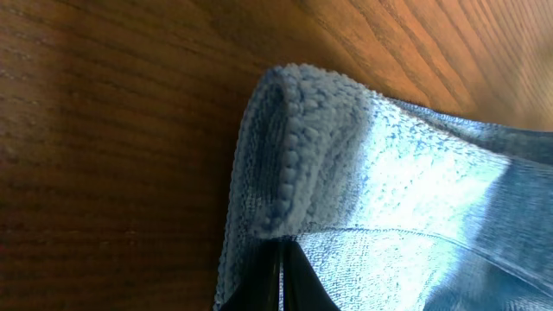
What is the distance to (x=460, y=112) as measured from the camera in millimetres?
175

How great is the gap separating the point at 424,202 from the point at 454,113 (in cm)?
5.9

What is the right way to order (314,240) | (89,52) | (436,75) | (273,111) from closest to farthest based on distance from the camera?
(89,52) < (273,111) < (314,240) < (436,75)

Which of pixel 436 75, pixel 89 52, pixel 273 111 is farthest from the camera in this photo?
pixel 436 75

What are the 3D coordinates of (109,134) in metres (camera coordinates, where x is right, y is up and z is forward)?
(-0.038, 0.005, 0.064)

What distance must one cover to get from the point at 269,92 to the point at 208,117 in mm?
19

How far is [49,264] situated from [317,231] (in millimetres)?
81

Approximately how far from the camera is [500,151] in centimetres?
17.3

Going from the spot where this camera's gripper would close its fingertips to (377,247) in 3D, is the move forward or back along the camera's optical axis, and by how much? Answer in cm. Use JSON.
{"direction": "forward", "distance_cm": 4.7}

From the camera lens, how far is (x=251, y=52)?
8.1 centimetres

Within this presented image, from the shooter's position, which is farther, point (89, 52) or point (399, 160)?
point (399, 160)

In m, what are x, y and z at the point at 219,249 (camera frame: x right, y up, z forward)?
(-0.018, -0.029, 0.087)

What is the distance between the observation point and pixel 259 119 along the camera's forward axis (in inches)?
3.26

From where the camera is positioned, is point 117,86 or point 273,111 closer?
point 117,86

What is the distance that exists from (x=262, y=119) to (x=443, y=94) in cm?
12.5

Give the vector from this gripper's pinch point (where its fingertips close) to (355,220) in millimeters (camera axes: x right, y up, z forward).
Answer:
(35, 5, 29)

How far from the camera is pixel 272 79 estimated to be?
0.265 ft

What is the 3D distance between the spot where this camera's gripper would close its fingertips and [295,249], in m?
0.01

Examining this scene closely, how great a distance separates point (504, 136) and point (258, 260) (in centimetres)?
18.0

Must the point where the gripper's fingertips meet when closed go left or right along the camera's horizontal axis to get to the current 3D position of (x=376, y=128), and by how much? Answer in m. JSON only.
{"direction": "right", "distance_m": 0.040}

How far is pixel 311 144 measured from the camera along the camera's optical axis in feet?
0.29

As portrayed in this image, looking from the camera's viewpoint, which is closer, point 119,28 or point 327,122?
point 119,28

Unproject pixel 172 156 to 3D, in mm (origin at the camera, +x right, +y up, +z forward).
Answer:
(-28, 0, 73)

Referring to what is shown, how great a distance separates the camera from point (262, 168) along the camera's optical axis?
0.278 ft

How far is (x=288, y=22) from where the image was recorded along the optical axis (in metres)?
0.09

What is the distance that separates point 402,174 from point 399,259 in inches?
2.29

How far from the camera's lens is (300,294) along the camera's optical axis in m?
0.06
